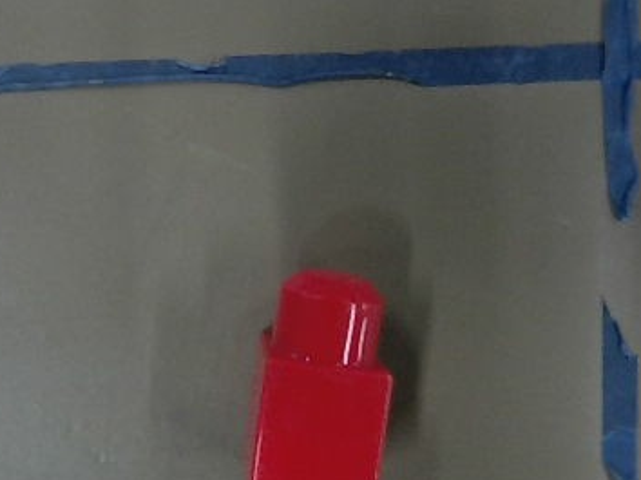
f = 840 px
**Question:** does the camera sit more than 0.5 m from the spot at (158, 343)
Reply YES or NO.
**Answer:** NO

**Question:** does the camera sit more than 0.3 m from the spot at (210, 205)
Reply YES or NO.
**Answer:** NO

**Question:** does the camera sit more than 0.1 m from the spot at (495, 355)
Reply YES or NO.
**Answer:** YES

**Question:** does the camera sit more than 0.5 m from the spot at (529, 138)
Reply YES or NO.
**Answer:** NO

